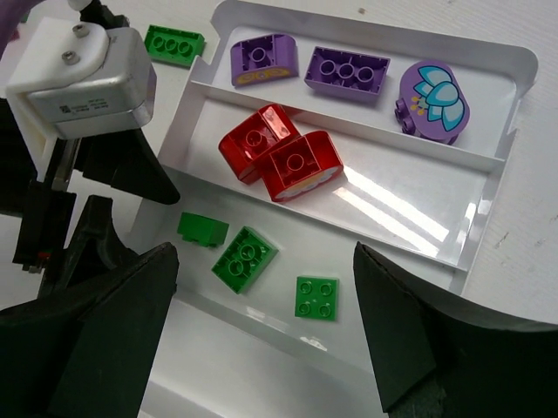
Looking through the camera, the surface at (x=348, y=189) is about 28.7 cm away.
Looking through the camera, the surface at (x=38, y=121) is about 14.3 cm away.
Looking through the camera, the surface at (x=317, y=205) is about 29.3 cm away.
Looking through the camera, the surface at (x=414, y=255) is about 26.7 cm away.
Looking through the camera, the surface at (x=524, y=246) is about 25.2 cm away.
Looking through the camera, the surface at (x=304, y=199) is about 29.6 cm away.
